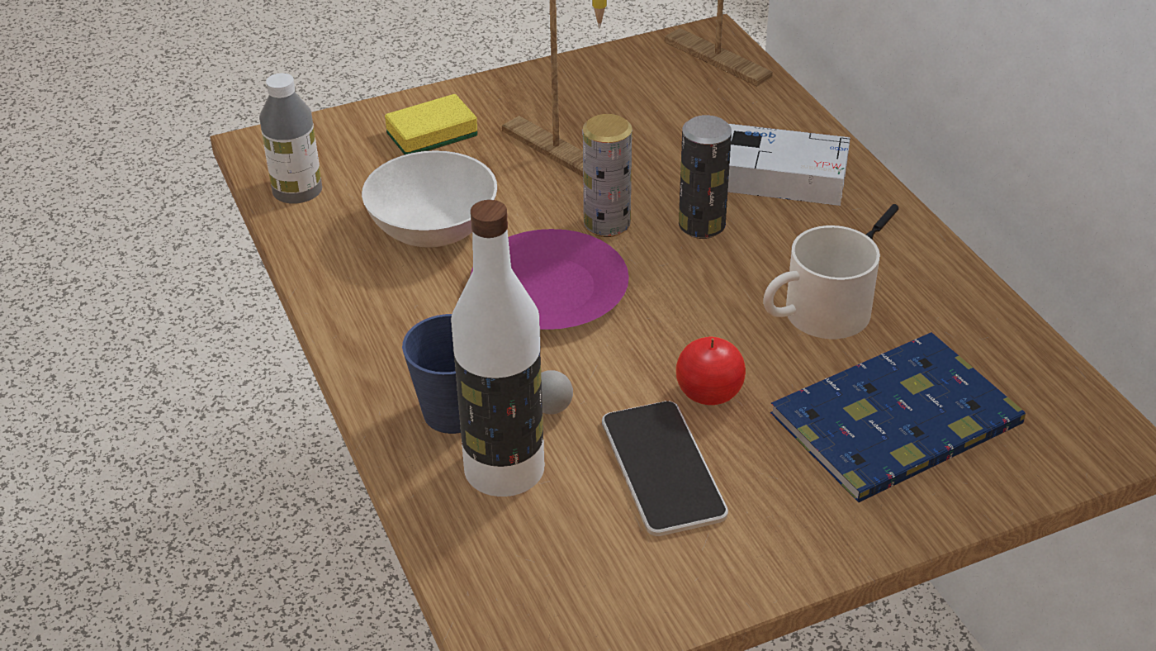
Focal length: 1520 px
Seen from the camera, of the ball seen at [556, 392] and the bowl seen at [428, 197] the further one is the bowl.
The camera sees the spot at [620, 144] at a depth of 1.62 meters.
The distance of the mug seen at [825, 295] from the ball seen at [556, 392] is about 0.30 meters.
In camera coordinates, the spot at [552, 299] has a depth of 1.62 meters.
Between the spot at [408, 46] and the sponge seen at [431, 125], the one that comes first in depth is the sponge seen at [431, 125].
